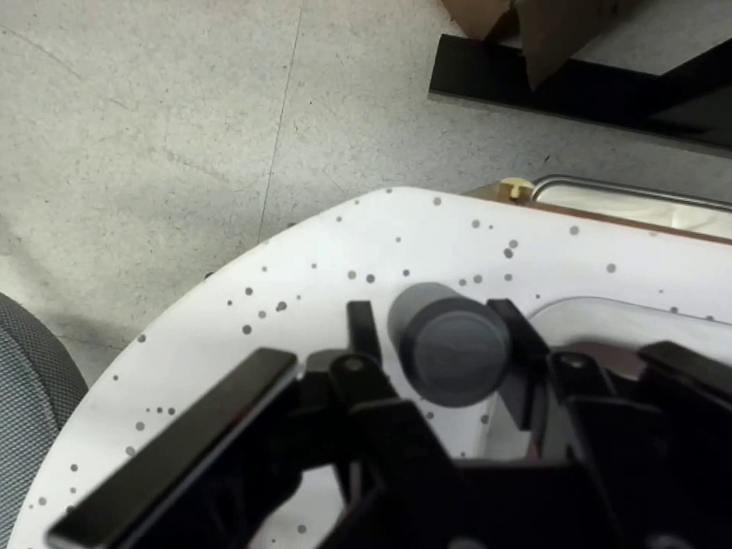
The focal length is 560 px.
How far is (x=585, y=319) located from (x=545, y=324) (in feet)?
0.043

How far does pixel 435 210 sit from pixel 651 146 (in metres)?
0.650

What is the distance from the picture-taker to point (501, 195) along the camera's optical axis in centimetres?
20.2

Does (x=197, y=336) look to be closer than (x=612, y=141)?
Yes

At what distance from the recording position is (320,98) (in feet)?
2.398

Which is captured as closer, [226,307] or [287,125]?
[226,307]

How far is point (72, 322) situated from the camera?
765mm

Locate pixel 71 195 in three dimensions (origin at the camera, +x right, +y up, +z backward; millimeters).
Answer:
(-405, 109, -752)

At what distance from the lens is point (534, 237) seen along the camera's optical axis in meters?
0.190

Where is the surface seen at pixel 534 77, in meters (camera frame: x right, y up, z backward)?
(0.198, 0.233, -0.669)

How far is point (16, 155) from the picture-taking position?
2.458 ft

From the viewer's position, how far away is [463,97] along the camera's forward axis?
71.5cm

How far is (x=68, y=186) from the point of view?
75.1 centimetres

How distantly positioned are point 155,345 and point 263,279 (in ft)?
0.150

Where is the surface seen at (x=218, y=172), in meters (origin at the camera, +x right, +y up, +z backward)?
(-0.198, 0.137, -0.742)

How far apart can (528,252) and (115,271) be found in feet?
2.275

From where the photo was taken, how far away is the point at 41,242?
2.487 feet

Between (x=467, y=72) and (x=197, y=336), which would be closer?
(x=197, y=336)

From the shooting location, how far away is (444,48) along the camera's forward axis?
2.323 feet

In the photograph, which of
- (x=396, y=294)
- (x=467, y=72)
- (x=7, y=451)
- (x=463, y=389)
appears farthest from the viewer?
(x=467, y=72)

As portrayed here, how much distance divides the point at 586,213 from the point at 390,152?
21.75 inches

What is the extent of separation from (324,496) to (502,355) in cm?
9.3

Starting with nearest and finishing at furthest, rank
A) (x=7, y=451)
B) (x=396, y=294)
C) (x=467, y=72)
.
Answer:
(x=396, y=294), (x=7, y=451), (x=467, y=72)
